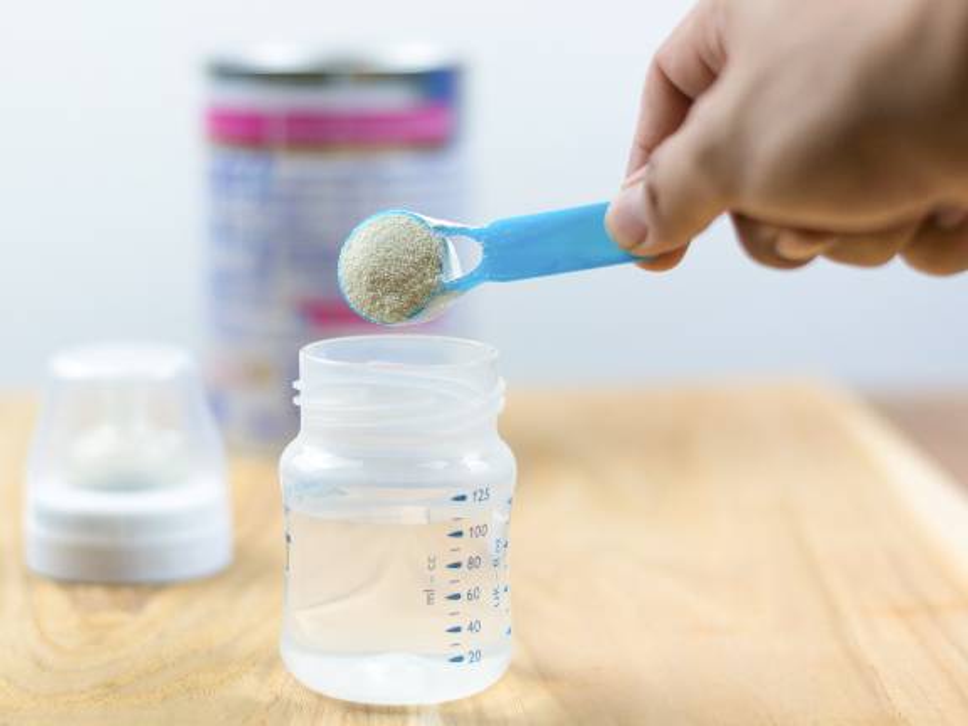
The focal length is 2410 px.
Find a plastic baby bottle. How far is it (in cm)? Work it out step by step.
Location: (399, 521)
Edges: (395, 703), (399, 336)
Span in the image = √((399 - 395)² + (703 - 336)²) = 367 px
Real span ≈ 9.6 cm
Depth = focal length · real span / span in the image = 2410 · 9.6 / 367 = 63.0 cm
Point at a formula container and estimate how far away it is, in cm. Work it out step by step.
Location: (311, 202)
Edges: (220, 420), (372, 54)
Span in the image = √((372 - 220)² + (420 - 54)²) = 396 px
Real span ≈ 13.9 cm
Depth = focal length · real span / span in the image = 2410 · 13.9 / 396 = 84.6 cm
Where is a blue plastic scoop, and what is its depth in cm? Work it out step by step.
Location: (505, 254)
Edges: (340, 288), (642, 257)
Span in the image = √((642 - 340)² + (288 - 257)²) = 304 px
Real span ≈ 7.9 cm
Depth = focal length · real span / span in the image = 2410 · 7.9 / 304 = 62.6 cm
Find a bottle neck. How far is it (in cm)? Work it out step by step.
Location: (400, 437)
Edges: (298, 437), (499, 437)
Span in the image = 499 - 298 = 201 px
Real span ≈ 5.3 cm
Depth = focal length · real span / span in the image = 2410 · 5.3 / 201 = 63.5 cm
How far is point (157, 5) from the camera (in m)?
0.989
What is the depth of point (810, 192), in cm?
54.8
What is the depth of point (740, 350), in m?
1.055
